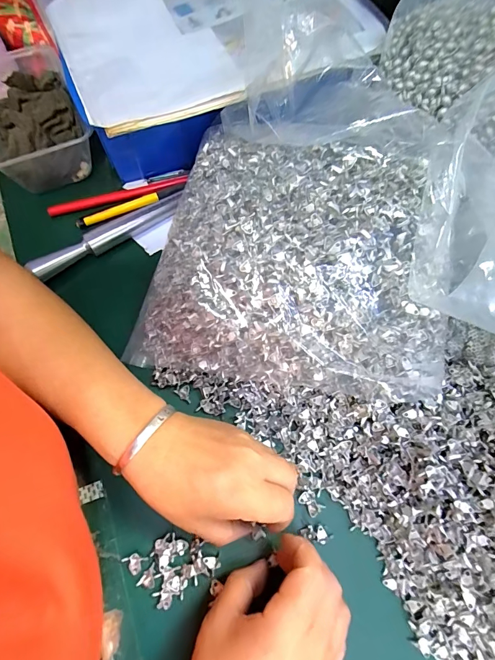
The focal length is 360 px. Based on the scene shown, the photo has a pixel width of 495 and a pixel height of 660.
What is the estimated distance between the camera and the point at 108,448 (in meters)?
0.23

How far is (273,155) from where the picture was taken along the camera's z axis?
0.979ft

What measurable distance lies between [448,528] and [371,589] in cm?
7.7

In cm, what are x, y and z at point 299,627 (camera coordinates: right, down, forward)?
(2.9, 16.4, 19.7)

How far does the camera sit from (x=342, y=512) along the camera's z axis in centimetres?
28.3

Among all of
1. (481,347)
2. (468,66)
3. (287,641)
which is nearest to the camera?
(287,641)

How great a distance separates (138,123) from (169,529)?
33.2cm

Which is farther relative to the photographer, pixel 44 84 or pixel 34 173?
pixel 44 84

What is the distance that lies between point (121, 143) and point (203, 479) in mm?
351

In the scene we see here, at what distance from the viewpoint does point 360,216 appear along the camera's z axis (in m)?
0.25

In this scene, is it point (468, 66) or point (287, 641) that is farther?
point (468, 66)

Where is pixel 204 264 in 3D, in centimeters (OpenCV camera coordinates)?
(-3.5, -5.3, 29.0)

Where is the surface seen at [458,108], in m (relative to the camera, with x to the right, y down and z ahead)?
(0.162, -0.169, 0.273)

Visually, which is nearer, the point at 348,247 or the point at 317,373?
the point at 348,247

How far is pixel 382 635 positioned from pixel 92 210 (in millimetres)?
465

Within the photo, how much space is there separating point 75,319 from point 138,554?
0.18m

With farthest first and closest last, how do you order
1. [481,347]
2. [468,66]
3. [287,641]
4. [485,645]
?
[481,347], [468,66], [485,645], [287,641]

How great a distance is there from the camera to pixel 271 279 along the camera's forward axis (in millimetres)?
271

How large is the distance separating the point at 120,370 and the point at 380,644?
272 mm

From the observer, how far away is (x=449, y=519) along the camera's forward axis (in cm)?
24.8

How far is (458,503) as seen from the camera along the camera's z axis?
247 millimetres

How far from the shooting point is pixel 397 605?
262 mm

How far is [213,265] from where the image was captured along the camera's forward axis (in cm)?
28.6
